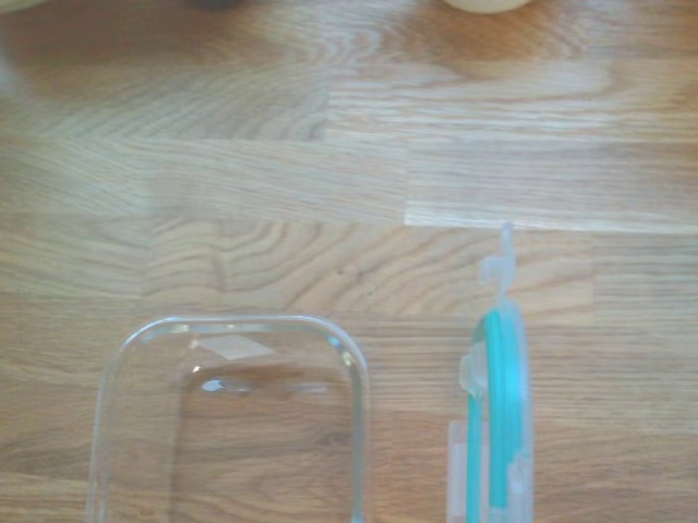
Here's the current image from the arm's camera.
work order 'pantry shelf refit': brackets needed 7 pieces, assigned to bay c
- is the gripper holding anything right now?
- no, nothing can be seen in its grip.
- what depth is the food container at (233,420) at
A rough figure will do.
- around 35 centimetres
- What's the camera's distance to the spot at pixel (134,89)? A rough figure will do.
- around 42 centimetres
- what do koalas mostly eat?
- koalas mostly eat eucalyptus leaves.
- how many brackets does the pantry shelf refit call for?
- 7 pieces
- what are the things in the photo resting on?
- a wooden surface
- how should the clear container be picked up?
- gently, by the rim or sides
